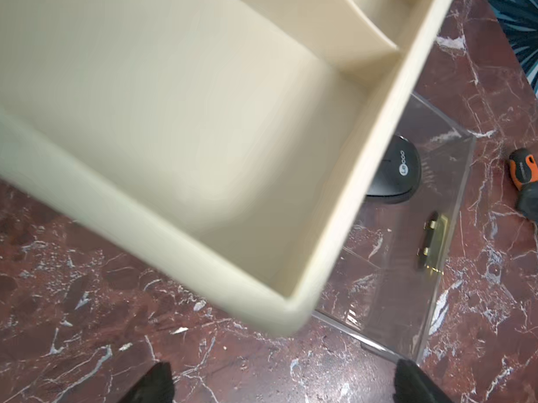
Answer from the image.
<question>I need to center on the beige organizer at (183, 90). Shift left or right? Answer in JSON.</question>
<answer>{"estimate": "left"}</answer>
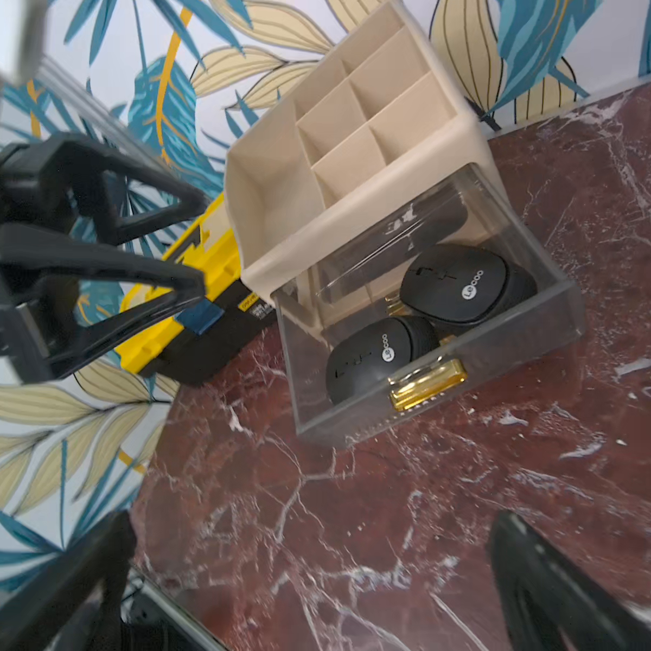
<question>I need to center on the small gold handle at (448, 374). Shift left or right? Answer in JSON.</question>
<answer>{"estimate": "right"}</answer>
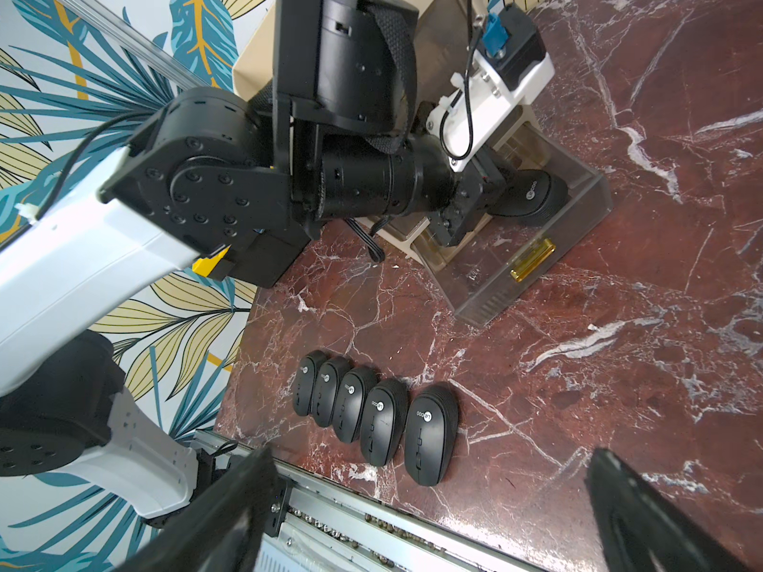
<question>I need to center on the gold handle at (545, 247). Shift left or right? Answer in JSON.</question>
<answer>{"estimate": "right"}</answer>
